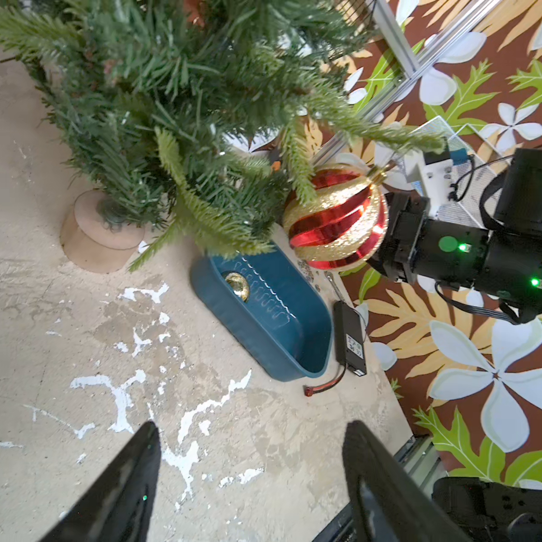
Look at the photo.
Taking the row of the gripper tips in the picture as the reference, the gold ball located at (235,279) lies above it.
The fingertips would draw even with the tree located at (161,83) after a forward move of 0.119 m.
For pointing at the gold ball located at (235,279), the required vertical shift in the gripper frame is down.
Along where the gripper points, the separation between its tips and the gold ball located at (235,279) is 0.313 m.
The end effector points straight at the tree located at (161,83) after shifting 0.048 m left and 0.097 m up.
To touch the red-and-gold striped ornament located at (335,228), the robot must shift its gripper 0.055 m right, 0.018 m up and 0.132 m forward.
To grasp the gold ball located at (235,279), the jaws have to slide left.
